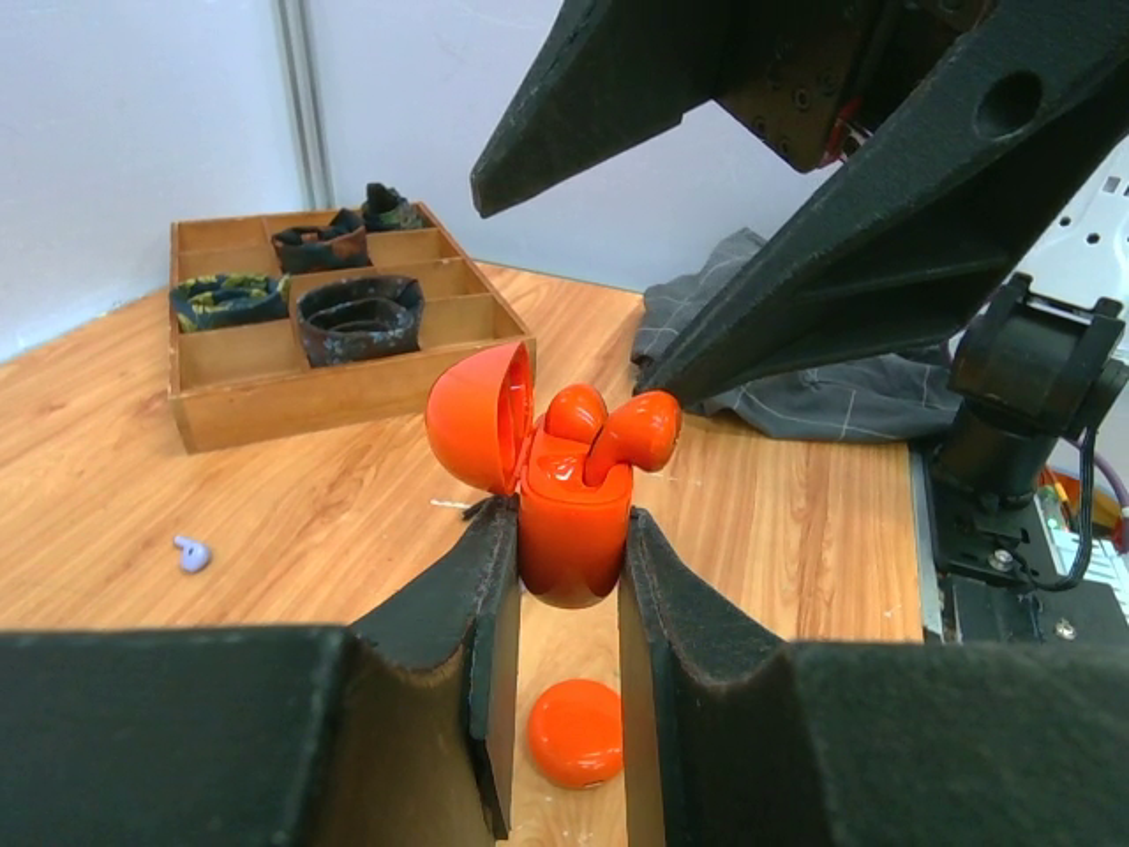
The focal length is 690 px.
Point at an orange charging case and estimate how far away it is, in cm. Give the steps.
Position in the image: (484, 436)
Endpoints: (463, 361), (616, 581)
Span in pixels = √((616 - 463)² + (581 - 361)²) = 268 px
True span ≈ 5.0 cm
Depth = focal length · true span / span in pixels = 690 · 5.0 / 268 = 12.9 cm
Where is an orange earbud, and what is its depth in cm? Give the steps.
Position in the image: (637, 436)
Endpoints: (591, 447), (680, 424)
Span in pixels = √((680 - 591)² + (447 - 424)²) = 92 px
True span ≈ 1.7 cm
Depth = focal length · true span / span in pixels = 690 · 1.7 / 92 = 12.8 cm
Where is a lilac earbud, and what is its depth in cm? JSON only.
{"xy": [194, 554], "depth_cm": 39.0}
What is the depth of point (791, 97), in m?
0.171
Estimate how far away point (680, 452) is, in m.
0.515
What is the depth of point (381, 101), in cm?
82.0
